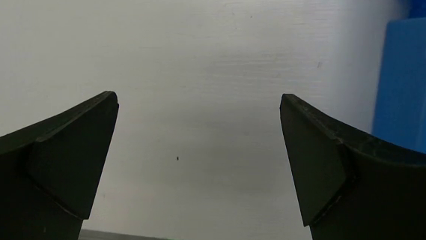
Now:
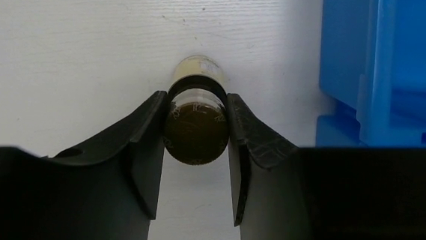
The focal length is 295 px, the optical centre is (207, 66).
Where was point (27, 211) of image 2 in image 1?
on the gripper
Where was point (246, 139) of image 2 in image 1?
on the gripper
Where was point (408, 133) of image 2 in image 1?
out of view
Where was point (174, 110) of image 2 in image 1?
moved
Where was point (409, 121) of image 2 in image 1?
out of view
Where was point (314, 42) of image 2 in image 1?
out of view
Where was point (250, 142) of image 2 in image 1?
on the gripper
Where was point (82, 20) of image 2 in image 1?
out of view
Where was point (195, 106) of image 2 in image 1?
moved
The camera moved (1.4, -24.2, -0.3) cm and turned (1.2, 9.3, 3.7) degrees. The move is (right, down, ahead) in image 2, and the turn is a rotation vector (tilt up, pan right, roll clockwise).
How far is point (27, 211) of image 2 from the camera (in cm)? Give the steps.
In image 1: it moves with the camera, so can't triangulate
Estimated depth: about 4.2 cm
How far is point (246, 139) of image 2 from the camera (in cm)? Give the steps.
In image 1: it moves with the camera, so can't triangulate
Estimated depth: about 8.7 cm
